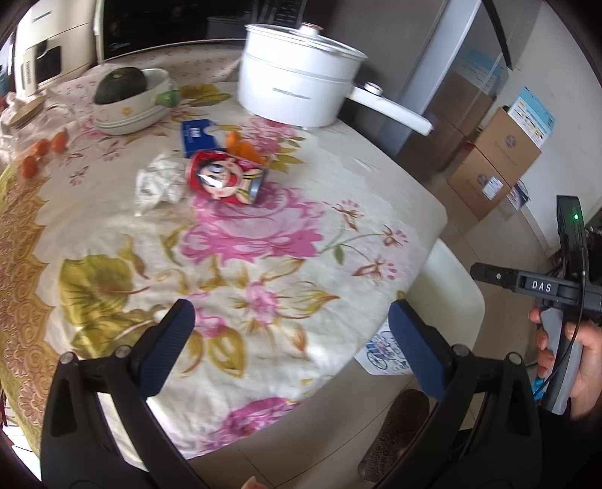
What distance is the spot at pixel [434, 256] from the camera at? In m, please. About 0.428 m.
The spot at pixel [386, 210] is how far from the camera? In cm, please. About 33.4 cm.
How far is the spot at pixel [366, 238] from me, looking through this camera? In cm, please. About 29.0 cm.
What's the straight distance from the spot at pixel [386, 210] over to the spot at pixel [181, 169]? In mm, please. About 292 mm.
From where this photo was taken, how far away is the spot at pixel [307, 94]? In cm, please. About 33.6 cm.
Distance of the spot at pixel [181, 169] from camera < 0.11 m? No.
